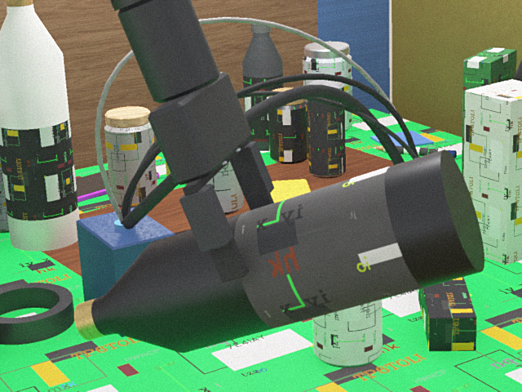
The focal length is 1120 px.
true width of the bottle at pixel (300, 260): 9 centimeters
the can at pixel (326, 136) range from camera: 158 centimeters
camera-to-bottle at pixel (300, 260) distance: 77 centimeters
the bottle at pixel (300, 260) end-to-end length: 32 centimeters
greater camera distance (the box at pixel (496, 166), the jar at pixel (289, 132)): The jar
